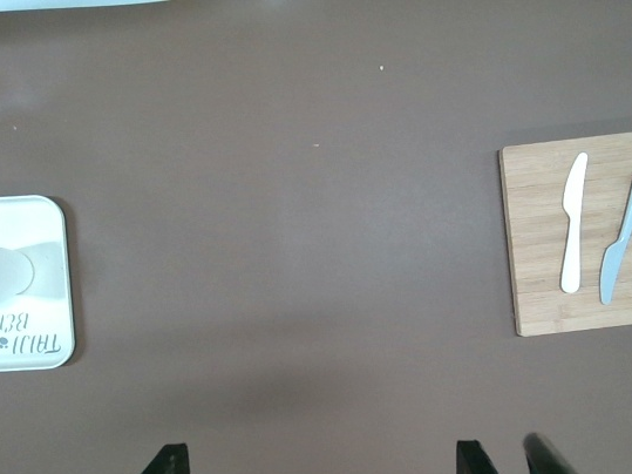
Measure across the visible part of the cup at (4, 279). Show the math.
Physical size ≈ 6.3 cm
Opposite edges: (4, 249), (4, 300)
Apparent size = 300 - 249 = 51 px
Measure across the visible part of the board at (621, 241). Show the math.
Physical size ≈ 23.7 cm
Opposite edges: (610, 135), (631, 323)
Apparent size = √((631 - 610)² + (323 - 135)²) = 189 px
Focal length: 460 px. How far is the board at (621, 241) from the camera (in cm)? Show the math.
Depth = focal length × physical size / apparent size = 460 × 23.7 / 189 = 57.7 cm
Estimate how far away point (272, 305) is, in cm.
57.8
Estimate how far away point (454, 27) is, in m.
0.565
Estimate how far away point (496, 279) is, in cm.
57.7
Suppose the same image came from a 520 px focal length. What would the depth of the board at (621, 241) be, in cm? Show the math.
Depth = focal length × physical size / apparent size = 520 × 23.7 / 189 = 65.2 cm
